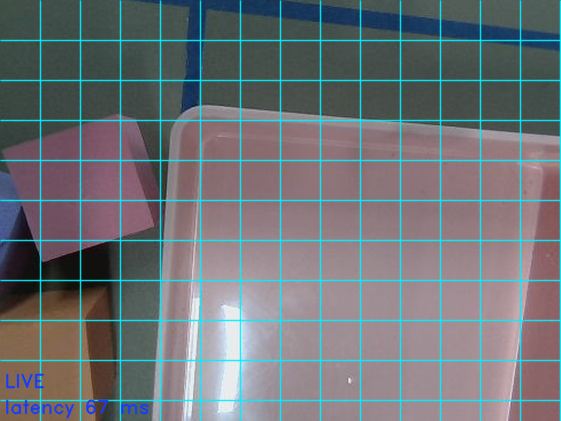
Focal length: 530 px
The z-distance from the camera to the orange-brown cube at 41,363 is 271 millimetres.
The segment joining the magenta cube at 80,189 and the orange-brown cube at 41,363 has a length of 94 millimetres.
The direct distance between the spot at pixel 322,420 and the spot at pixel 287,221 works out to 135 millimetres.
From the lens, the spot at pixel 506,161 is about 344 millimetres away.
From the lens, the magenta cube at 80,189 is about 258 millimetres away.
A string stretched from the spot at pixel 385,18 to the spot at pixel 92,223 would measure 211 millimetres.
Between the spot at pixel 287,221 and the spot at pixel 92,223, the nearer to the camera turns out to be the spot at pixel 92,223.
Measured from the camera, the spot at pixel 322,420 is 353 millimetres away.
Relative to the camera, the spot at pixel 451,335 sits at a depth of 356 millimetres.
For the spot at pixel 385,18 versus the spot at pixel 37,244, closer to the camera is the spot at pixel 37,244.
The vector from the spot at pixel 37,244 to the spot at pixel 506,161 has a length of 282 millimetres.
